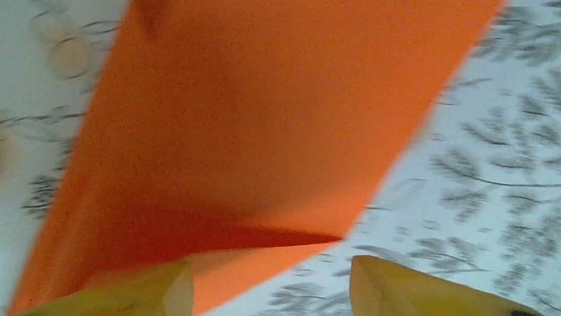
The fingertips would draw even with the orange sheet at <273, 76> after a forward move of 52 mm.
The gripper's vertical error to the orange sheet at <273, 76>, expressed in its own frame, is 38 mm up.
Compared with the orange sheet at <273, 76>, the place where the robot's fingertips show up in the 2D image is lower.
